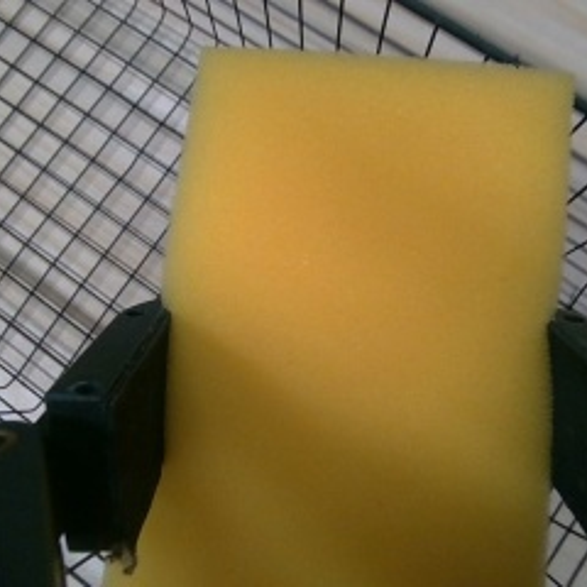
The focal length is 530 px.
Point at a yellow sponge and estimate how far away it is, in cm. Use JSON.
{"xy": [368, 238], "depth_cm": 8.1}
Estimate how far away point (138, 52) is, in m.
0.201
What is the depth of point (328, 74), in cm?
8.5
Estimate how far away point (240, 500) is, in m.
0.082
